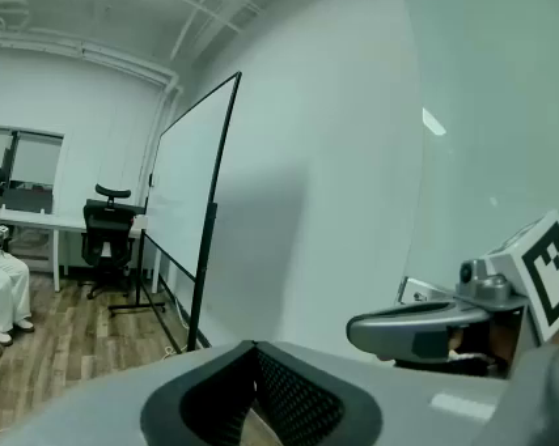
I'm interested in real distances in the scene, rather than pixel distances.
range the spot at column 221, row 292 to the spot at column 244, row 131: 1.225 m
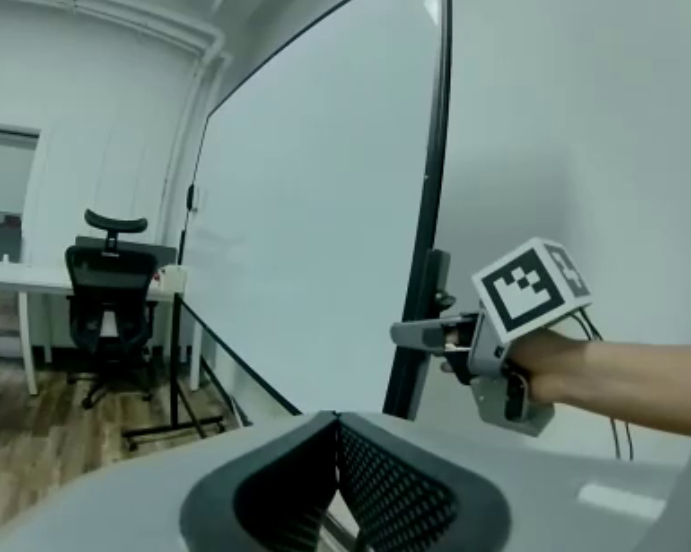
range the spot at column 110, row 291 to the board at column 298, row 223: 1.510 m
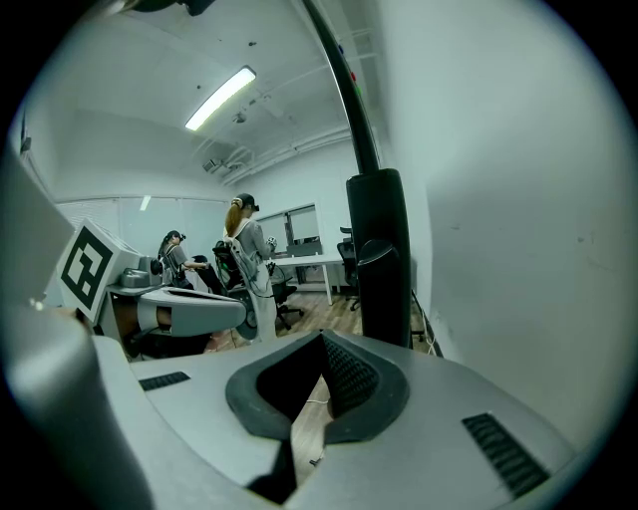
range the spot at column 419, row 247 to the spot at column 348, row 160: 2.054 m
